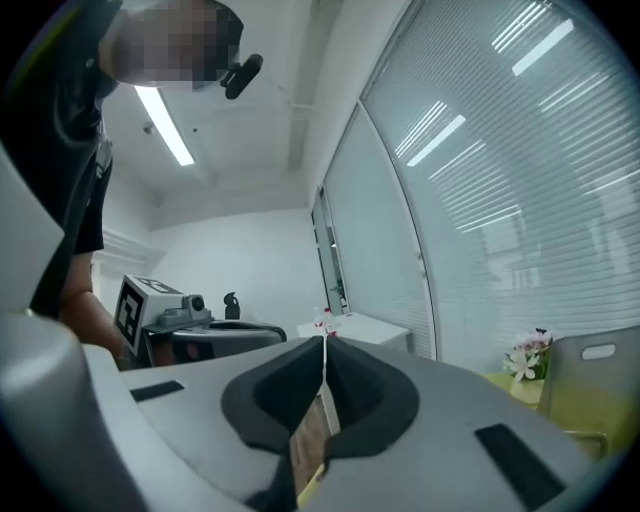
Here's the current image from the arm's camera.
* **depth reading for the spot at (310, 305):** 2.56 m
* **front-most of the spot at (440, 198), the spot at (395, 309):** the spot at (440, 198)
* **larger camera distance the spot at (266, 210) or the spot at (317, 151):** the spot at (266, 210)
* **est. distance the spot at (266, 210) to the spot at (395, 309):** 2.52 m
